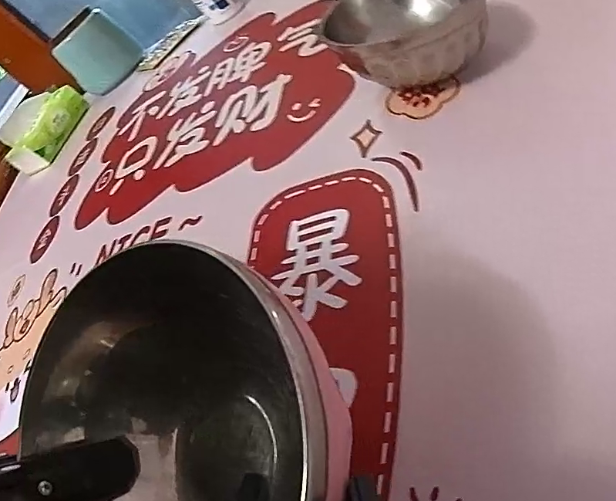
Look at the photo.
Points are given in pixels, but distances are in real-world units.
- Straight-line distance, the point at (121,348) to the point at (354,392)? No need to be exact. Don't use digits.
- Ten centimetres.
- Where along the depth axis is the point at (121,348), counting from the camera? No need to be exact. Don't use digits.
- Sixteen centimetres.
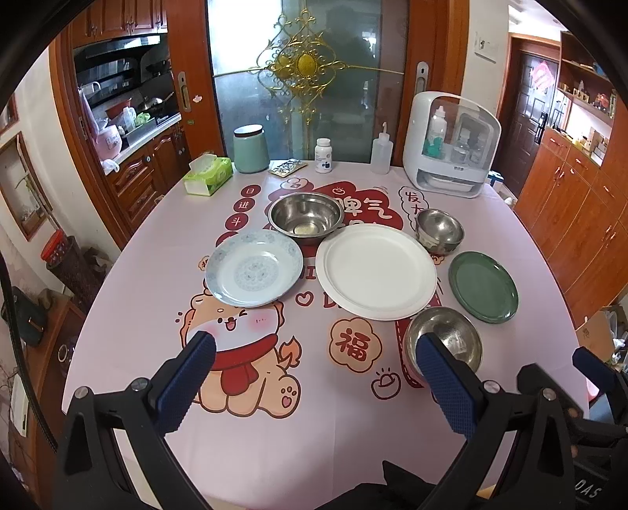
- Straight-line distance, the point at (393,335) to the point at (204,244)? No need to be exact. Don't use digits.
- Forty-two centimetres.
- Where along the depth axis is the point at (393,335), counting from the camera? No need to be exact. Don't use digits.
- Thirty-six centimetres.
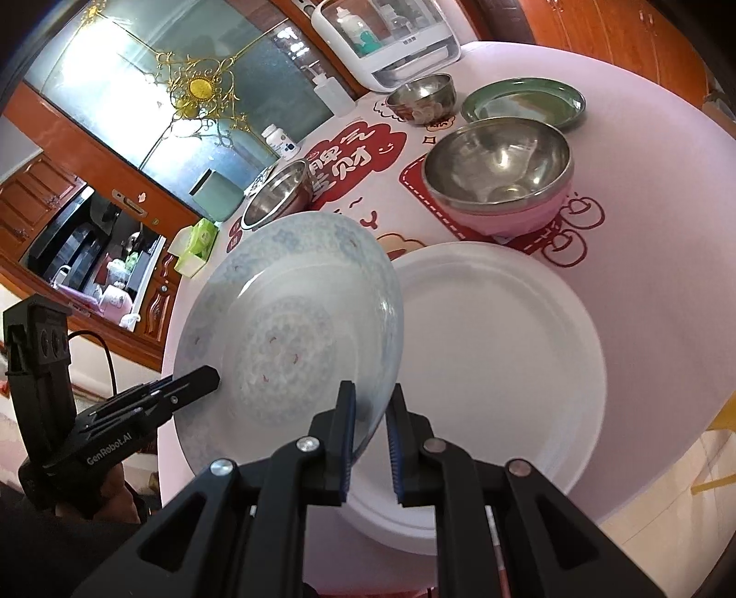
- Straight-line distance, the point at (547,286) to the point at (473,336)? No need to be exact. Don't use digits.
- Six centimetres.
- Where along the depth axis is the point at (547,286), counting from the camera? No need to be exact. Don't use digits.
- Sixteen centimetres.
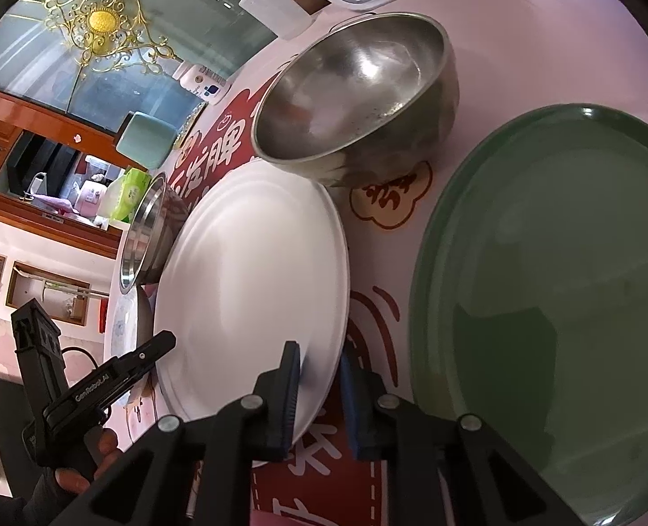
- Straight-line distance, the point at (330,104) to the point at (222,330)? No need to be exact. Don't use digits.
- Seventeen centimetres.
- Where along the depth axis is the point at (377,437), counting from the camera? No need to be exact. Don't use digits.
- Six centimetres.
